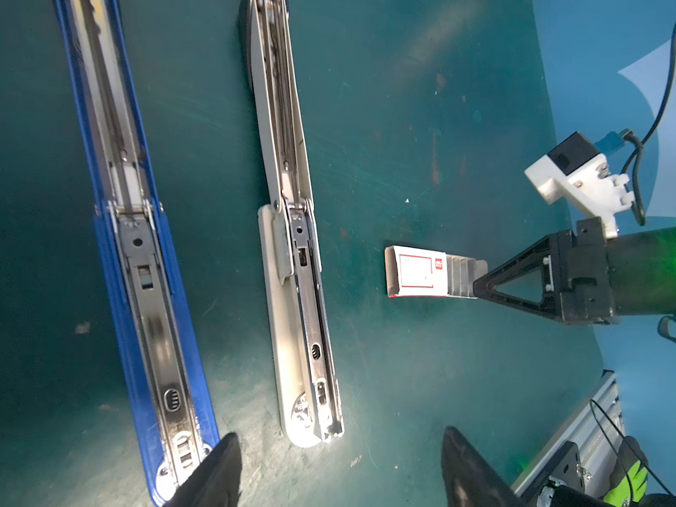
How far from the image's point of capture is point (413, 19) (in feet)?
1.039

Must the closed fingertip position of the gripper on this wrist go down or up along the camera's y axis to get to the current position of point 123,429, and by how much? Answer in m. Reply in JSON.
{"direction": "down", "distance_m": 0.024}

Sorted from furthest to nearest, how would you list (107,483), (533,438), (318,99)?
(533,438) > (318,99) > (107,483)

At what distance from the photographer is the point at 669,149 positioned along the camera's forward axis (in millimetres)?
415

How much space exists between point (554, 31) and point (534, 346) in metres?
0.473

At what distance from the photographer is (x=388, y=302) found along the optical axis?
242mm

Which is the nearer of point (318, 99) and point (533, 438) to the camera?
point (318, 99)

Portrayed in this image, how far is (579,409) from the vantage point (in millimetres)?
411

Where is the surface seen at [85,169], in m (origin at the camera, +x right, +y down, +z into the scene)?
(-0.128, -0.039, 0.148)

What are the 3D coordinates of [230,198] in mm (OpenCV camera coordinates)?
(-69, -32, 185)

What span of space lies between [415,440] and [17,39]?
1.121ft

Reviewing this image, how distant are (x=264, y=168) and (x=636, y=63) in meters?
0.565

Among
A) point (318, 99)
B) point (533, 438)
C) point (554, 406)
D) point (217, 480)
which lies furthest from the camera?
point (554, 406)

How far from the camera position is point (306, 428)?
0.179 meters

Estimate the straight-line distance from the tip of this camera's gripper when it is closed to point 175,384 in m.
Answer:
0.085

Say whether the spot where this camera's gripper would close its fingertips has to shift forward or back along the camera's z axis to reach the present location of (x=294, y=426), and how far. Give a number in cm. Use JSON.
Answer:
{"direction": "forward", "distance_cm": 8.7}

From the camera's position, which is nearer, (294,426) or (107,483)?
(107,483)

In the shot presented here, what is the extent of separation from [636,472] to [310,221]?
27.51 inches

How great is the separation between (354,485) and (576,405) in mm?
408

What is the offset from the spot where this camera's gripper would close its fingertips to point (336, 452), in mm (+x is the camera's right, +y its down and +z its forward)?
(0, 75, 106)

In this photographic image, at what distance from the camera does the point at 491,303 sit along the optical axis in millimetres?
324

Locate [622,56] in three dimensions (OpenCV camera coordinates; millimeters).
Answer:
(413, -266, 440)

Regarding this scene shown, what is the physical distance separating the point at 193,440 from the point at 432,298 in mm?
220

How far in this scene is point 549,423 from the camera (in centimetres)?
36.1

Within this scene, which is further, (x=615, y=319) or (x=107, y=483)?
(x=615, y=319)

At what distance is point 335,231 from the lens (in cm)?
22.4

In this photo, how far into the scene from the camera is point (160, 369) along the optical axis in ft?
0.414
